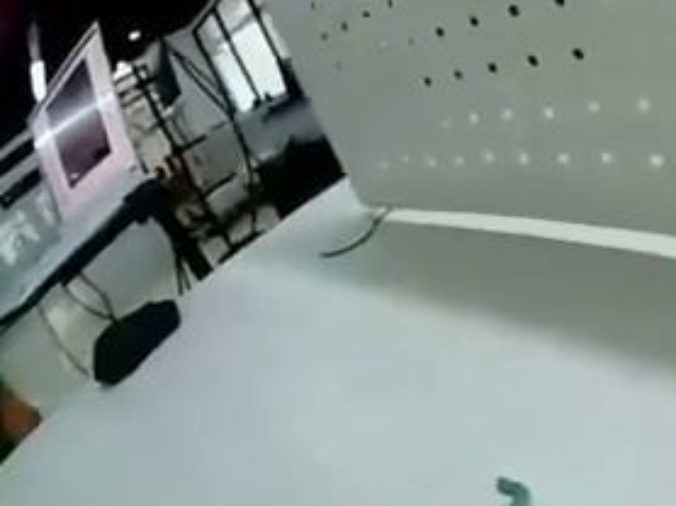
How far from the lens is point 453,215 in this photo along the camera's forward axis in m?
0.361

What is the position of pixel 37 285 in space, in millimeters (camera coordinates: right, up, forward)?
(-351, -21, 525)

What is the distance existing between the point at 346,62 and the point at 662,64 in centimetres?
21.2

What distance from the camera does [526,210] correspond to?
278 mm

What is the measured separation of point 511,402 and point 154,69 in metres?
3.281

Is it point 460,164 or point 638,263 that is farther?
point 460,164

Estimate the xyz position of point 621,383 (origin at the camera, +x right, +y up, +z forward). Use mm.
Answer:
(101, -45, 160)

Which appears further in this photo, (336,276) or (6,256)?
(6,256)

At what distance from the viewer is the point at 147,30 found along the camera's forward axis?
212.17 inches

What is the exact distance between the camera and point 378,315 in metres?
0.289

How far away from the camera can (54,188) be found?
0.841m

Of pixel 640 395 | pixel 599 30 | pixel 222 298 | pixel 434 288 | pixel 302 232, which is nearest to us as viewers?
pixel 640 395

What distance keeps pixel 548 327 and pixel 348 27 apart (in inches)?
8.74

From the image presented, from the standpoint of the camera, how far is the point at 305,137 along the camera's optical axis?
2704mm

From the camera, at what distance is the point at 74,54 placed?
672mm

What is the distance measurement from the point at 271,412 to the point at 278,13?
11.15 inches

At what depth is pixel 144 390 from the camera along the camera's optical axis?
37.0 centimetres

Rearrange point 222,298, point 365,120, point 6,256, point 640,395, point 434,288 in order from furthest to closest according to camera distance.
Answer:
point 6,256, point 222,298, point 365,120, point 434,288, point 640,395

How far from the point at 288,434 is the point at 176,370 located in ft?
0.549

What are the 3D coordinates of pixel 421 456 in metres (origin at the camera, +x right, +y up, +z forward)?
(0.030, -0.075, 0.179)

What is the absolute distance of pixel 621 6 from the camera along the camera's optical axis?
0.164 meters

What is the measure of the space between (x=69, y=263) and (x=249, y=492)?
1.534 feet

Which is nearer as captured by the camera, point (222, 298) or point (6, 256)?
point (222, 298)
